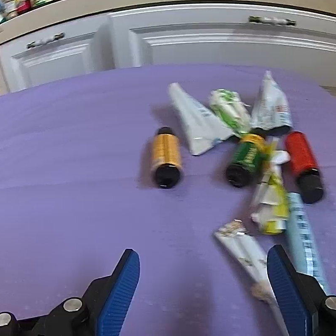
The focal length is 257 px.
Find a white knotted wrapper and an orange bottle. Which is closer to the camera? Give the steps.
White knotted wrapper: at (247, 258), depth ~ 15.4 cm
Orange bottle: at (166, 156), depth ~ 20.5 cm
Depths: 15.4 < 20.5
Closer to the camera: white knotted wrapper
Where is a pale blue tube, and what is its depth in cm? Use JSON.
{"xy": [304, 239], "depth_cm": 15.6}
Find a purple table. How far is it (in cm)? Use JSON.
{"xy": [31, 201], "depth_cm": 20.0}
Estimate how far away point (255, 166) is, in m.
0.203
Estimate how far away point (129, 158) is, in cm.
23.9
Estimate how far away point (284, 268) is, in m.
0.096
